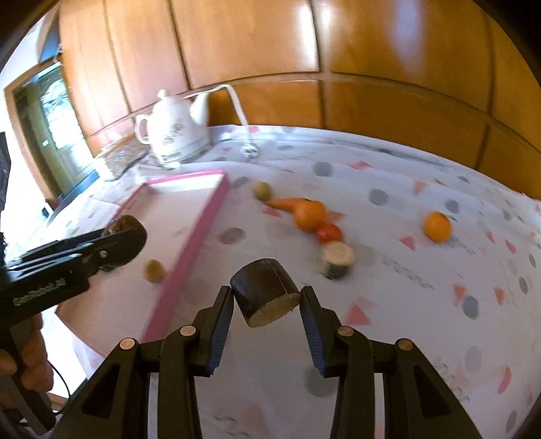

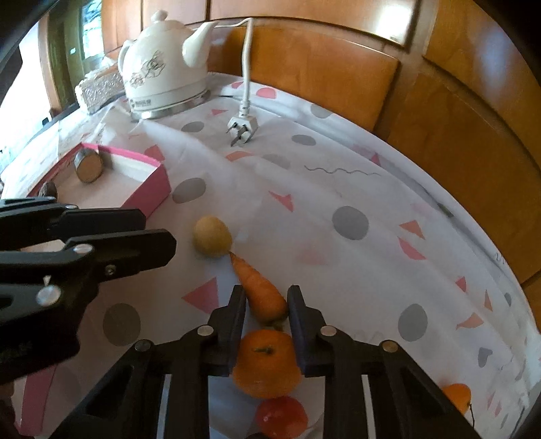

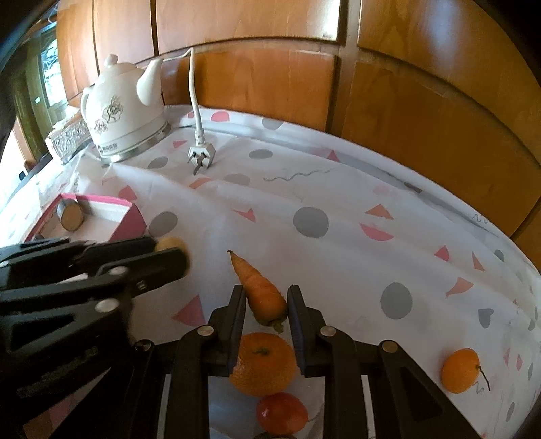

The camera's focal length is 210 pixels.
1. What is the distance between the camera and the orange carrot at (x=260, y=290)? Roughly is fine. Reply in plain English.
From the lens, the orange carrot at (x=260, y=290) is about 11 cm away.
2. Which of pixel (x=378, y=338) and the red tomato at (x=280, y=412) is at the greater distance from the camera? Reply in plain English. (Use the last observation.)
Comparing how far pixel (x=378, y=338) and the red tomato at (x=280, y=412) are from the camera, the farther is pixel (x=378, y=338).
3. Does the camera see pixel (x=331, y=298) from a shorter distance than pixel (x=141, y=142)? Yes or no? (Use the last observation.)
yes
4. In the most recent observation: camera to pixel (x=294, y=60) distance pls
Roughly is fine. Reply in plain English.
From where the picture was taken, pixel (x=294, y=60) is about 21 cm away.
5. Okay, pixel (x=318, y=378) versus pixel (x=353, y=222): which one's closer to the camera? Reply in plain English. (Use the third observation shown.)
Of pixel (x=318, y=378) and pixel (x=353, y=222), the shallower in depth is pixel (x=318, y=378).
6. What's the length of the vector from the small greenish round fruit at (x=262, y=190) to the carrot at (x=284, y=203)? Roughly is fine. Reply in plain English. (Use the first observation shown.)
The estimated distance from the carrot at (x=284, y=203) to the small greenish round fruit at (x=262, y=190) is 4 cm.
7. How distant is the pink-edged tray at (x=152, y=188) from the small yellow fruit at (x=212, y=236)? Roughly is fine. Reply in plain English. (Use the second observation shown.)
Straight-line distance, the small yellow fruit at (x=212, y=236) to the pink-edged tray at (x=152, y=188): 7 cm.
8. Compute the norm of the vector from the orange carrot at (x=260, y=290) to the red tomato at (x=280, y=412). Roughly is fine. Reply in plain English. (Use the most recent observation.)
A straight line from the orange carrot at (x=260, y=290) to the red tomato at (x=280, y=412) would be 7 cm long.
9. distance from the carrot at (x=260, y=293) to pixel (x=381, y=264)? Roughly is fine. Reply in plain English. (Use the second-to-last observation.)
Pixel (x=381, y=264) lies at a distance from the carrot at (x=260, y=293) of about 10 cm.
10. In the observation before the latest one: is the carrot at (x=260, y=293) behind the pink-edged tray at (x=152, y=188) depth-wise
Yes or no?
no
